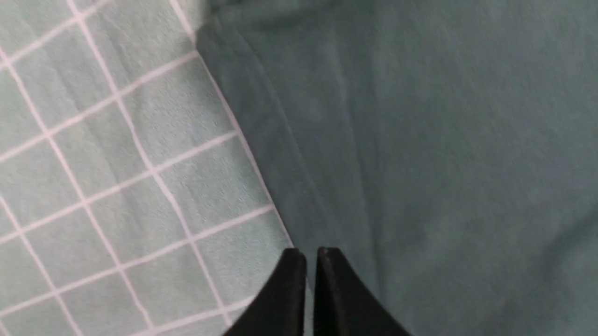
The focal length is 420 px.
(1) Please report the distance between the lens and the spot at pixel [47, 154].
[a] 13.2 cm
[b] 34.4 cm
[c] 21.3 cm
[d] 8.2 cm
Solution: [c]
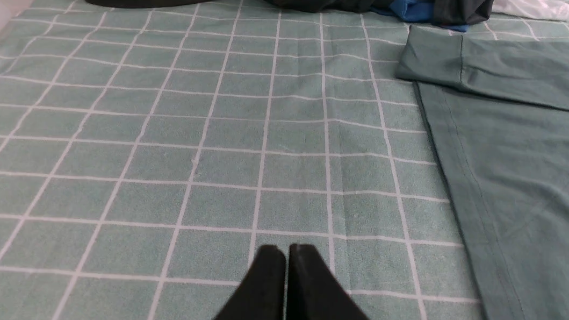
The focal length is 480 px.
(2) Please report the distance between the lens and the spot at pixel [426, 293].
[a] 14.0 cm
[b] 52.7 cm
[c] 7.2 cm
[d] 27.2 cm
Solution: [d]
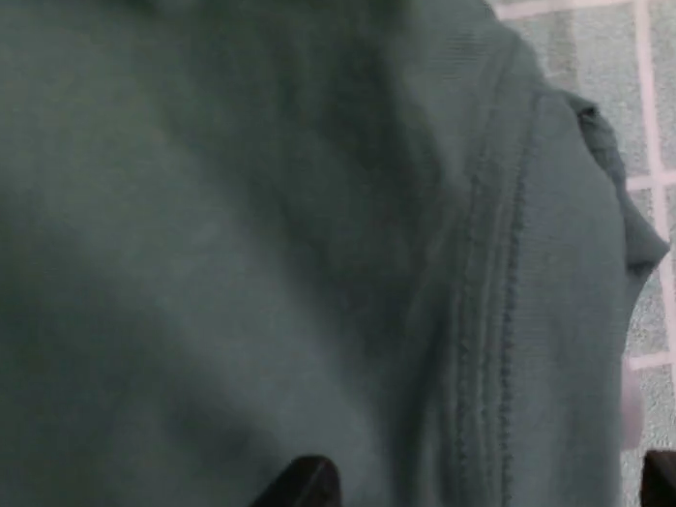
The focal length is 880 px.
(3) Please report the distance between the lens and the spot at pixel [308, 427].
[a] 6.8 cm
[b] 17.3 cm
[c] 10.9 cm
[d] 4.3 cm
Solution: [b]
